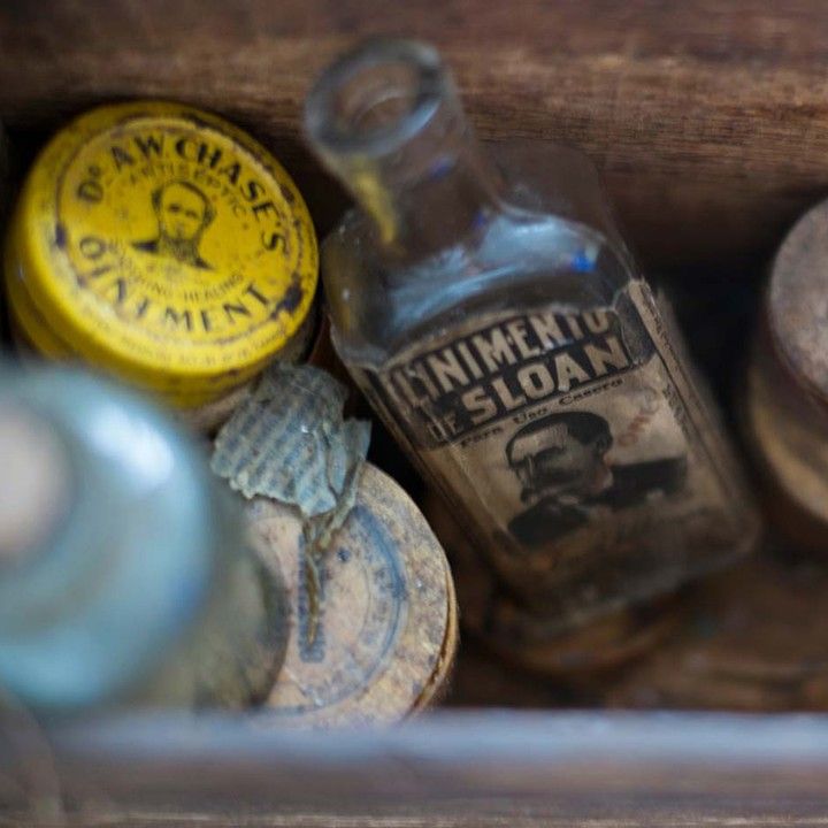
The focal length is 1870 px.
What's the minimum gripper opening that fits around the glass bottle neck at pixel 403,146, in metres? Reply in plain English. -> Side to side, the width of the glass bottle neck at pixel 403,146 is about 0.025 metres.
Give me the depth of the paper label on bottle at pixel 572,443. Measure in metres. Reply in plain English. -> The z-distance from the camera to the paper label on bottle at pixel 572,443 is 0.395 metres.
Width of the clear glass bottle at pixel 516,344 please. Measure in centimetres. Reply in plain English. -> Side to side, the width of the clear glass bottle at pixel 516,344 is about 5.8 centimetres.
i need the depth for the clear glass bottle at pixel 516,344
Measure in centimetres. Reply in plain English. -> Along the camera's viewing axis, the clear glass bottle at pixel 516,344 is 36.5 centimetres out.
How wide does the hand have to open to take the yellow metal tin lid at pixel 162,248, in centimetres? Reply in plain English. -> In reality, the yellow metal tin lid at pixel 162,248 is 6.1 centimetres wide.
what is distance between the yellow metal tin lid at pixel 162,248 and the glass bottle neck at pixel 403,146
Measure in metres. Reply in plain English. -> A string stretched from the yellow metal tin lid at pixel 162,248 to the glass bottle neck at pixel 403,146 would measure 0.064 metres.
